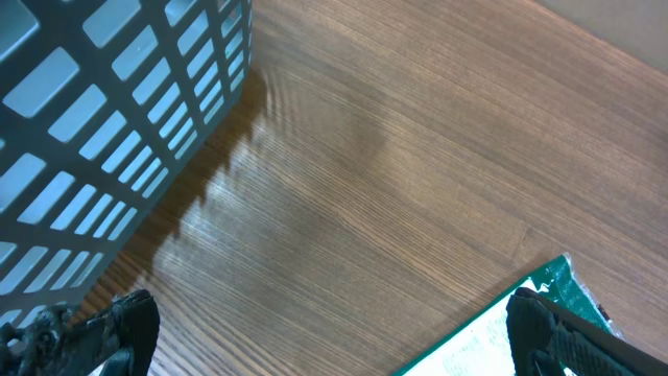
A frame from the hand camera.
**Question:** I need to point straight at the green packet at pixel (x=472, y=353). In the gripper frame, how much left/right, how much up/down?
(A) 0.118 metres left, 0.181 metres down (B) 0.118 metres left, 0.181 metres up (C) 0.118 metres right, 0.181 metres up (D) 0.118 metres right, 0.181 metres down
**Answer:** (D) 0.118 metres right, 0.181 metres down

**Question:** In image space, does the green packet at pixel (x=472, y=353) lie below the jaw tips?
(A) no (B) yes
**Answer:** (B) yes

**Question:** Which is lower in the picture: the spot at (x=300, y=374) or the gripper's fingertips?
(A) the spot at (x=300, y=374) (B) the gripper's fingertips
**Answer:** (A) the spot at (x=300, y=374)

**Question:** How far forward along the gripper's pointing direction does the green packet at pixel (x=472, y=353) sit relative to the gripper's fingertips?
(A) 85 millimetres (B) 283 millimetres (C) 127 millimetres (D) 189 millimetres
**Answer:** (C) 127 millimetres

